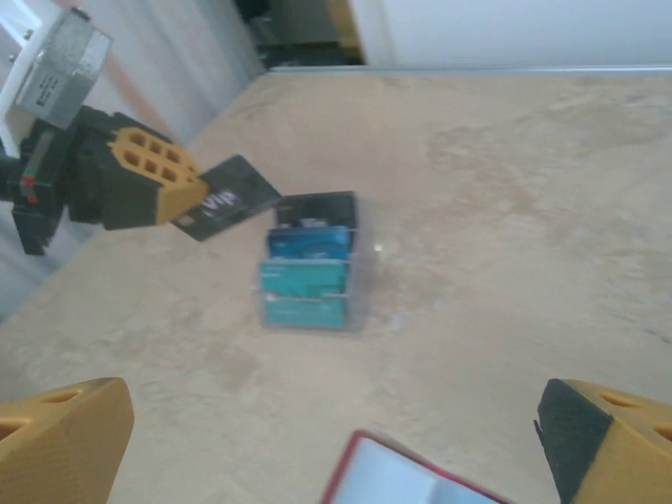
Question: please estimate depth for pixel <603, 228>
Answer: Looks like 0.367m.

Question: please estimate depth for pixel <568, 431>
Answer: Looks like 0.084m.

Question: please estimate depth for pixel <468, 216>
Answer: Looks like 0.428m.

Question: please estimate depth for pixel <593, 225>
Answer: Looks like 0.373m.

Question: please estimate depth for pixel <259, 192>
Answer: Looks like 0.294m.

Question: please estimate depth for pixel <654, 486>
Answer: Looks like 0.063m.

